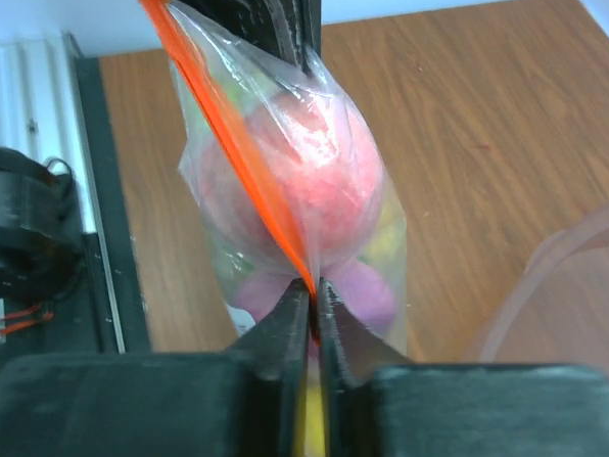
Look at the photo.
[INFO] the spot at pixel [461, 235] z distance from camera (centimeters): 42
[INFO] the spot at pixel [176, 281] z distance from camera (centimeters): 38
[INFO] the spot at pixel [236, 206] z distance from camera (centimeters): 13
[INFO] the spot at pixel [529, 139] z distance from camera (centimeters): 49
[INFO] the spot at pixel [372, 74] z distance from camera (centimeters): 51
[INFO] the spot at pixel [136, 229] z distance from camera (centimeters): 40
